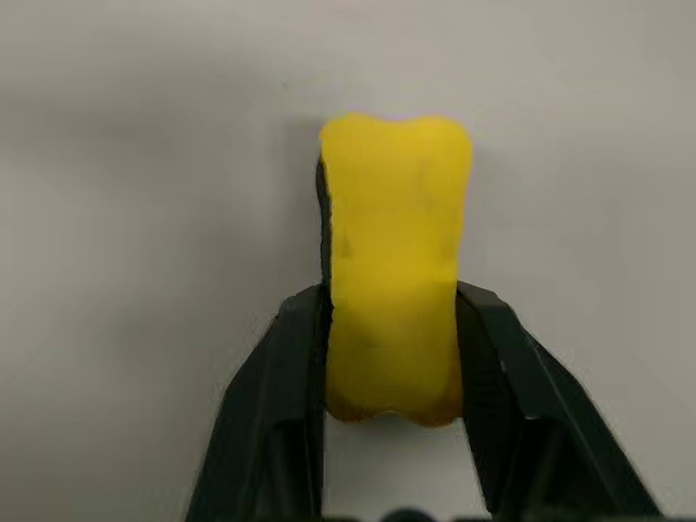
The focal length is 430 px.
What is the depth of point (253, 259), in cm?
11.4
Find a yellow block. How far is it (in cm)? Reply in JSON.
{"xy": [397, 174], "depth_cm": 9.4}
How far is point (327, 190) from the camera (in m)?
0.093
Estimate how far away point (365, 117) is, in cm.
9.7
